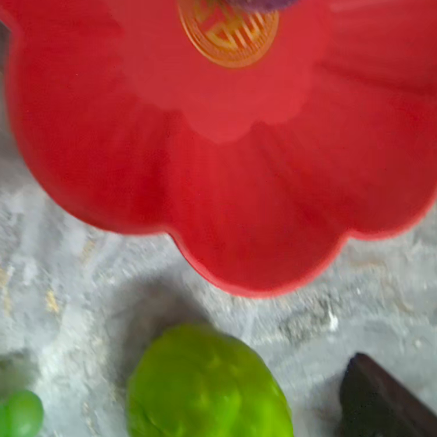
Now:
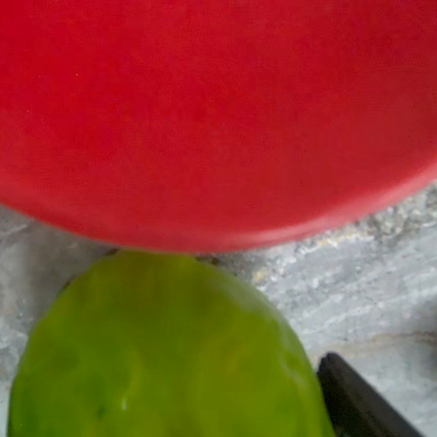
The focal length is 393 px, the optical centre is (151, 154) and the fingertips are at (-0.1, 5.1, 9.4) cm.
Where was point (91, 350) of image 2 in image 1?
[189, 352]
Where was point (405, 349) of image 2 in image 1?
[308, 420]
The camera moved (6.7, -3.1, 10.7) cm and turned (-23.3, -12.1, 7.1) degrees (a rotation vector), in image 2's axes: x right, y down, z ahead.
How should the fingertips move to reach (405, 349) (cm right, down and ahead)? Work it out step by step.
In image 1: (308, 420)
Lens distortion: small, but non-square pixels can throw off triangulation
Depth by eye ≈ 14.0 cm
Right of the camera ≈ 9.1 cm
Down from the camera ≈ 6.5 cm
Offset = (right, down, depth) - fingertips = (9.1, 6.5, 14.0) - (-0.1, 5.1, 9.4) = (9.2, 1.4, 4.6) cm
Between the fingers? no
